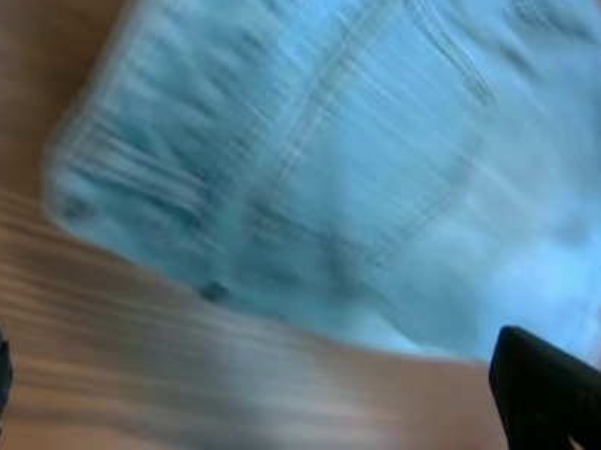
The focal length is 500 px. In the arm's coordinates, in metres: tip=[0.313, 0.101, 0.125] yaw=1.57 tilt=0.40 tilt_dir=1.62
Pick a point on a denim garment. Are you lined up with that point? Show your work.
Denim garment: at (351, 149)
Spot straight below the gripper: (146, 159)
Offset right in the picture ≈ 0.106 m
Offset up in the picture ≈ -0.022 m
Picture right, in the arm's axes = (cos(yaw), sin(yaw)) = (cos(1.57), sin(1.57)) = (0.001, 1.000)
Picture up, in the arm's axes = (-sin(yaw), cos(yaw)) = (-1.000, 0.001)
Move = offset right × picture right + offset up × picture up = 0.106 × (0.001, 1.000) + (-0.022) × (-1.000, 0.001) = (0.022, 0.106) m
New position = tip + move = (0.313, 0.101) + (0.022, 0.106) = (0.335, 0.207) m
Distance to move = √(0.022² + 0.106²) = 0.108 m
Lined up (within 0.02 m)? 0.108 ≥ 0.02, so no
